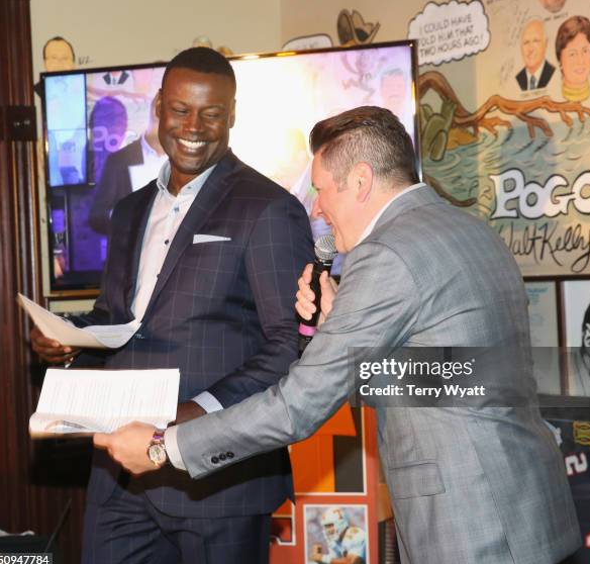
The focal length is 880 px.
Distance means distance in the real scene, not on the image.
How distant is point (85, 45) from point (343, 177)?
2.88 m

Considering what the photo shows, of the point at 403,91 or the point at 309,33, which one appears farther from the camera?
the point at 309,33

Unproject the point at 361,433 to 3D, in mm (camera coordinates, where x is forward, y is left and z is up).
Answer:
(3118, -234, -534)

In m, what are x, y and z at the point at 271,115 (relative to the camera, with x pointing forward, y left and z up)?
(3.47, 0.09, 0.66)

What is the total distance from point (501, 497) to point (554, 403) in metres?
1.27

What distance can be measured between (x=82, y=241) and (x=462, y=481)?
2.53 meters

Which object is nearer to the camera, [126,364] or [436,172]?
[126,364]

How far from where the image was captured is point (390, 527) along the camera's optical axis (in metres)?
3.03

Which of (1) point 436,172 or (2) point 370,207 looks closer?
(2) point 370,207

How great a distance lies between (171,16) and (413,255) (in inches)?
127

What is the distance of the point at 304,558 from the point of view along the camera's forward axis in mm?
3096

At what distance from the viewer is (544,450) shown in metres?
1.57

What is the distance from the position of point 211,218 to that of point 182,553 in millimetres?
789

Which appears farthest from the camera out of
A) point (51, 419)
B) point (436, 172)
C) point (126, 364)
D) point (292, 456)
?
point (436, 172)

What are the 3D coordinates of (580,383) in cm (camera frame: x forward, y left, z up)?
(268, -87, -31)

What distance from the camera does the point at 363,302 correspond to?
1.50 metres

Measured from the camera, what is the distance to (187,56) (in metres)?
2.36

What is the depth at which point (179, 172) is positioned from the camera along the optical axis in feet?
7.68

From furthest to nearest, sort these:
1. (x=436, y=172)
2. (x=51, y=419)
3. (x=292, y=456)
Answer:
(x=436, y=172)
(x=292, y=456)
(x=51, y=419)

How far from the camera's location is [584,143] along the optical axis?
310 cm

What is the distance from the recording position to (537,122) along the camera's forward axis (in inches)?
129

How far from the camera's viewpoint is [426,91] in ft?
12.3

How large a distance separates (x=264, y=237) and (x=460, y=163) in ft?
5.71
